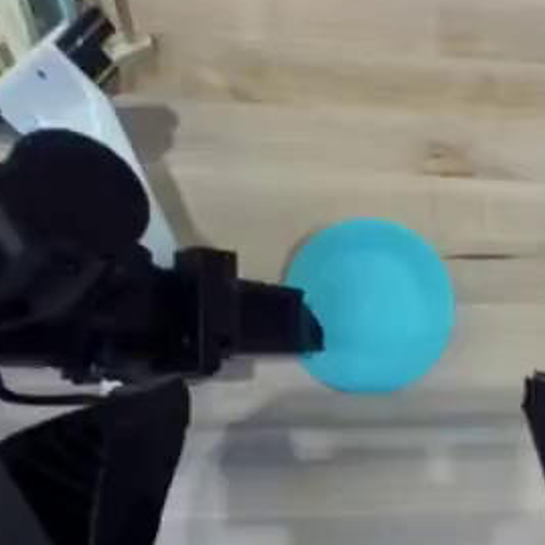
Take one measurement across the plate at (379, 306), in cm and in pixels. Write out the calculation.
Real span ≈ 12.1 cm
Edges: (354, 217), (392, 390)
Span in pixels = √((392 − 354)² + (390 − 217)²) = 177 px
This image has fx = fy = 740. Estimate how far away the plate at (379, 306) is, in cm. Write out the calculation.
Depth = focal length × real span / span in pixels = 740 × 12.1 / 177 = 50.6 cm
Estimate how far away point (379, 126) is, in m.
0.525
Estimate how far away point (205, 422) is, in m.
0.481
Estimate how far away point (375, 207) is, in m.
0.518
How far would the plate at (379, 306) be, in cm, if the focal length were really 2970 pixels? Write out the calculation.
Depth = focal length × real span / span in pixels = 2970 × 12.1 / 177 = 203.0 cm
